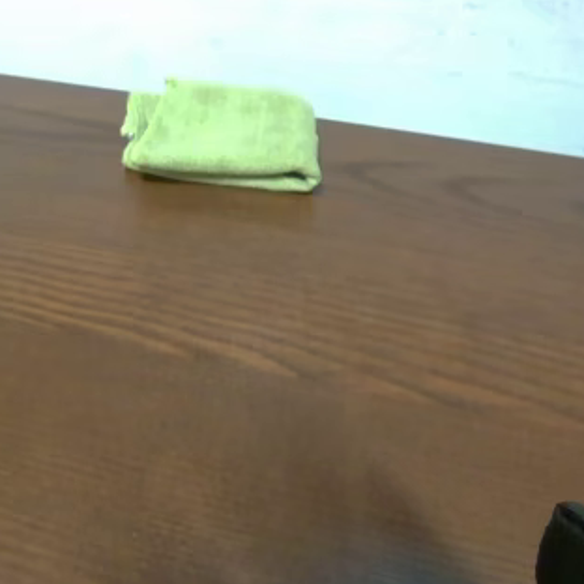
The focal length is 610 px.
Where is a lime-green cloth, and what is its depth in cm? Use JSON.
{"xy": [218, 133], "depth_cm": 47.3}
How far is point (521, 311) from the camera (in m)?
0.380
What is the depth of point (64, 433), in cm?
28.8
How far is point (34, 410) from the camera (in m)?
0.297
